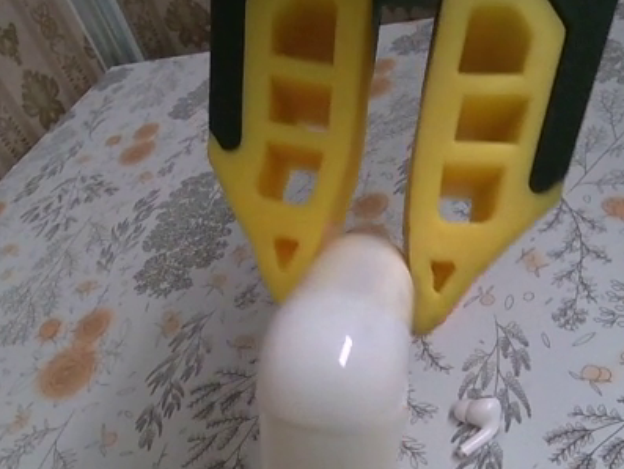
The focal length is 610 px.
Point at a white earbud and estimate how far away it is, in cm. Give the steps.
Location: (481, 411)
Endpoints: (475, 400), (481, 447)
Size in the image = √((481 − 475)² + (447 − 400)²) = 47 px
True size ≈ 2.2 cm
Depth = focal length × true size / size in the image = 610 × 2.2 / 47 = 28.6 cm
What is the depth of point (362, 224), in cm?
43.5
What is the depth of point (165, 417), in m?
0.365
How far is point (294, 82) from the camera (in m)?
0.103
